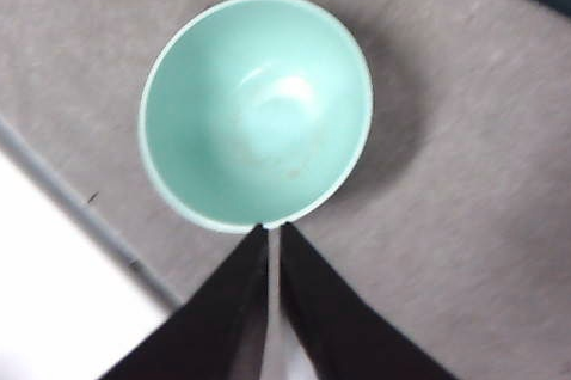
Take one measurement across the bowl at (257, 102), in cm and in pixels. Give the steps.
True size: about 12.2 cm
Edge pixels: (139, 132), (372, 91)
Apparent size = sqrt((372 - 139)^2 + (132 - 91)^2) = 237 px
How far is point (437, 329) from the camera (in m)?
0.27
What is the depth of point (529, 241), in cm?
26.9
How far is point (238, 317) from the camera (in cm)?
8.1
